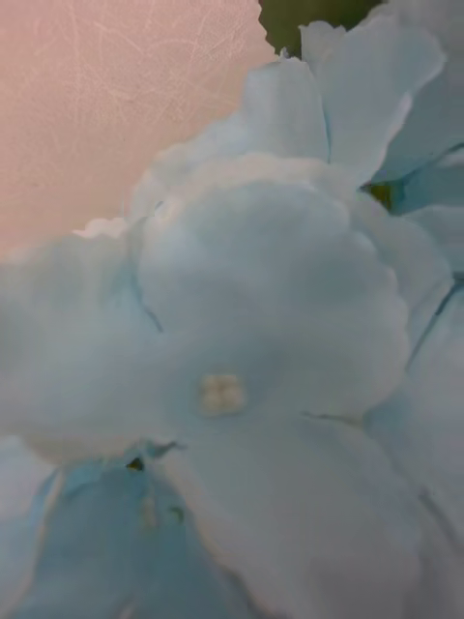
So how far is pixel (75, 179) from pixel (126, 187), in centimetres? 1.5 cm.
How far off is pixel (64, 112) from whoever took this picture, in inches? 4.3 in.
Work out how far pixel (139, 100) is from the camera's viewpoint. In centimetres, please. 11.0 cm.
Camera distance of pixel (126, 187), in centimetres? 11.4 cm.
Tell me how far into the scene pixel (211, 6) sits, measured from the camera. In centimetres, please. 10.7 cm.
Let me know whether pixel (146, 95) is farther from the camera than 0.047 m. Yes.
